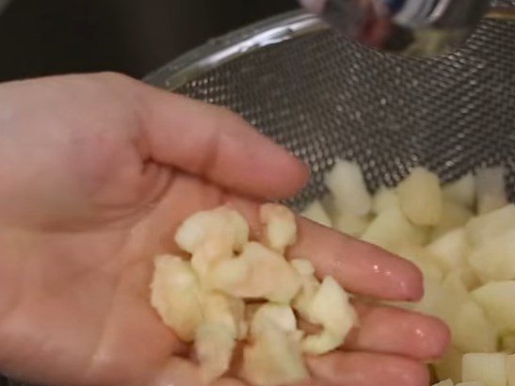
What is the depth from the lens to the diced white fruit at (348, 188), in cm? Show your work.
Edges: (339, 160), (360, 216)
Physical size parallel to the image plane ~ 2.5 cm
Size in the image = sqrt((360 - 339)**2 + (216 - 160)**2) = 60 px
Focal length ~ 1900 px
Distance = focal length * physical size / size in the image = 1900 * 2.5 / 60 = 79.2 cm
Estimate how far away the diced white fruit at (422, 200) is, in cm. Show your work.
Edges: (419, 167), (420, 226)
Physical size parallel to the image plane ~ 2.4 cm
Size in the image = sqrt((420 - 419)**2 + (226 - 167)**2) = 59 px
Distance = focal length * physical size / size in the image = 1900 * 2.4 / 59 = 77.3 cm
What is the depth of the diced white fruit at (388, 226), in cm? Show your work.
Edges: (360, 237), (423, 237)
Physical size parallel to the image plane ~ 2.5 cm
Size in the image = 423 - 360 = 63 px
Distance = focal length * physical size / size in the image = 1900 * 2.5 / 63 = 75.4 cm
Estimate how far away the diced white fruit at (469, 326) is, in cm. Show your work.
Edges: (471, 300), (472, 352)
Physical size parallel to the image plane ~ 2.0 cm
Size in the image = sqrt((472 - 471)**2 + (352 - 300)**2) = 52 px
Distance = focal length * physical size / size in the image = 1900 * 2.0 / 52 = 73.1 cm
